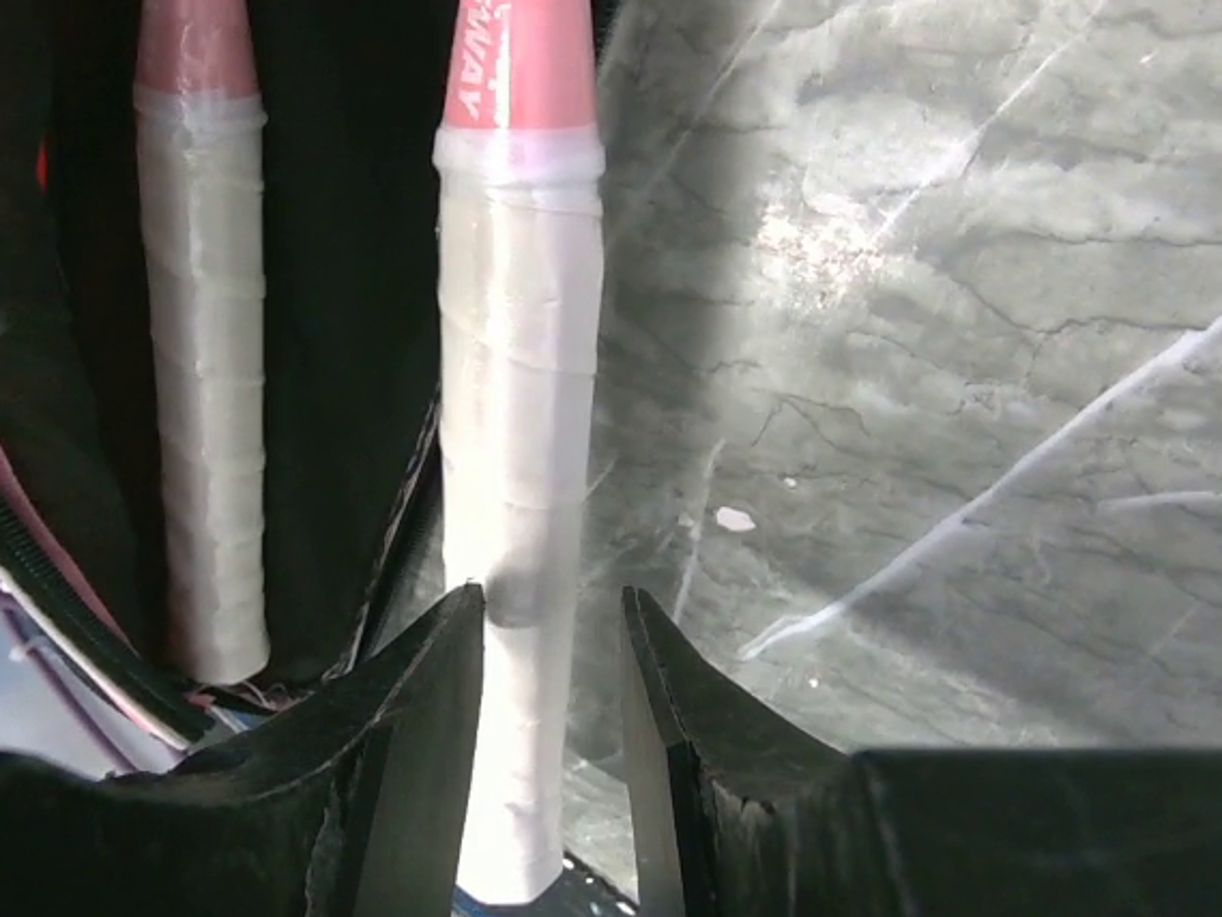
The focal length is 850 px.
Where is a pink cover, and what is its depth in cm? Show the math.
Location: (522, 76)
Edge pixels: (452, 61), (593, 61)
Size in the image = 593 − 452 = 141 px
Physical size ≈ 2.0 cm
Distance = focal length × physical size / size in the image = 850 × 2.0 / 141 = 12.1 cm
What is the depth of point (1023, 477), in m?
0.13
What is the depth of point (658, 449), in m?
0.17
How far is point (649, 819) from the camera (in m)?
0.10
